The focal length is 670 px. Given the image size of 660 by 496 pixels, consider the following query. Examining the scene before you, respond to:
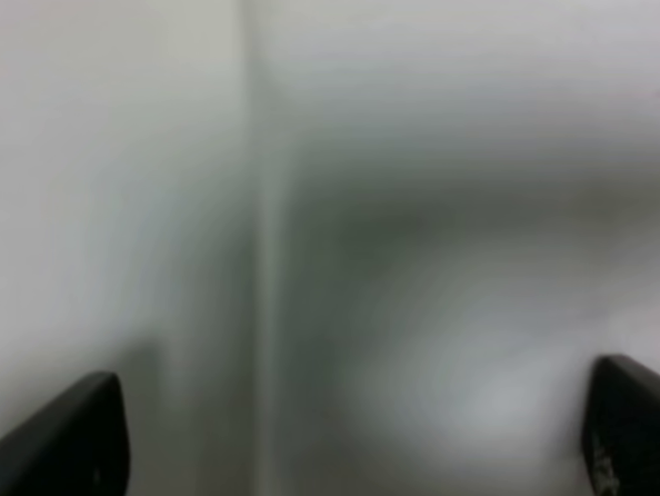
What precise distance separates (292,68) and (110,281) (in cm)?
5.2

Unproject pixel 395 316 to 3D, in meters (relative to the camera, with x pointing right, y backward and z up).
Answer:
(0.013, -0.133, -0.013)

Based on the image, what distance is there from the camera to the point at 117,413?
12.1cm

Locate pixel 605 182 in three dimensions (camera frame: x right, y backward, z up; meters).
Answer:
(0.053, -0.130, 0.012)

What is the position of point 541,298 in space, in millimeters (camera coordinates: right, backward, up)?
(41, -132, -10)

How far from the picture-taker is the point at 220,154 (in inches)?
4.98

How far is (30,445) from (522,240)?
0.302ft

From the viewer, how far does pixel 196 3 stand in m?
0.13

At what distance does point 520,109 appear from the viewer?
0.13 meters

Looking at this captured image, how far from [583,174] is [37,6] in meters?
0.11

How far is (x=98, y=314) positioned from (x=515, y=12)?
97 millimetres

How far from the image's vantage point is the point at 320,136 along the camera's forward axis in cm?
12.8

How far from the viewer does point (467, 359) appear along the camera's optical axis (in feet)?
0.43

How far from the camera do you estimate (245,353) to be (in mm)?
134

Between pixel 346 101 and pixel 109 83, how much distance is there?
0.04 meters

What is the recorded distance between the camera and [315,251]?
13.1 centimetres

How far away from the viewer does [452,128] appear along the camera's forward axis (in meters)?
0.13
